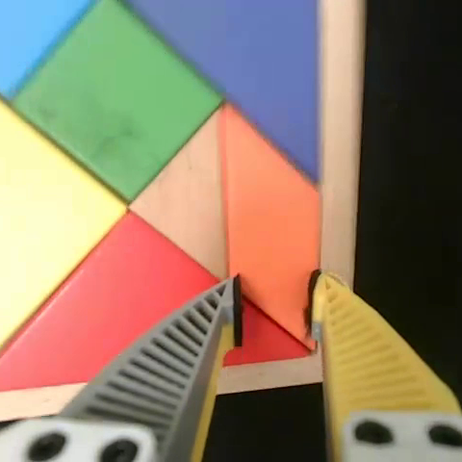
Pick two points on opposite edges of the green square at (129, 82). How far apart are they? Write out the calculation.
Physical span ~ 3.6 cm
Edge pixels: (67, 151), (165, 44)
Span in the image = sqrt((165 - 67)**2 + (151 - 44)**2) = 145 px
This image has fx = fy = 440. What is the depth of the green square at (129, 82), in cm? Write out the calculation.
Depth = focal length * physical span / span in the image = 440 * 3.6 / 145 = 10.9 cm
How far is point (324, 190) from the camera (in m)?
0.12
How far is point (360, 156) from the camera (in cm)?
12.7
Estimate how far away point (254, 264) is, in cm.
12.7
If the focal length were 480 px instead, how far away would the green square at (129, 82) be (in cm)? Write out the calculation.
Depth = focal length * physical span / span in the image = 480 * 3.6 / 145 = 11.9 cm
